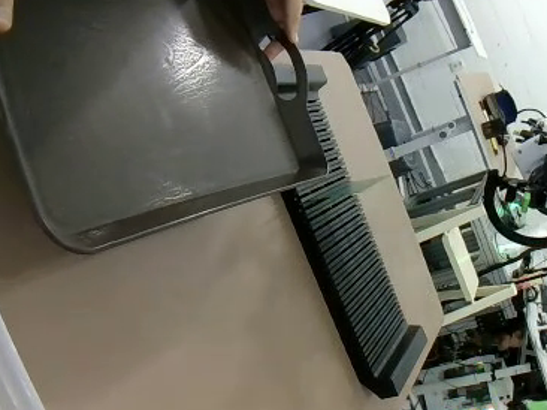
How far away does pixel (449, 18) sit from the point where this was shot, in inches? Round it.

~134 inches

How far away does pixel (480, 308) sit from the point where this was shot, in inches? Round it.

~81 inches

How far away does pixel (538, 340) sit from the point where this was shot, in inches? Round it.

~92 inches

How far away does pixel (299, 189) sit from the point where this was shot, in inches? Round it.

~28 inches

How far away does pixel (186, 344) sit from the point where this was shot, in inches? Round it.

~19 inches

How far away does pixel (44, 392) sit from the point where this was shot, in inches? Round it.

~14 inches

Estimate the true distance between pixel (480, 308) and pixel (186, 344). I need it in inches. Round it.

~73 inches

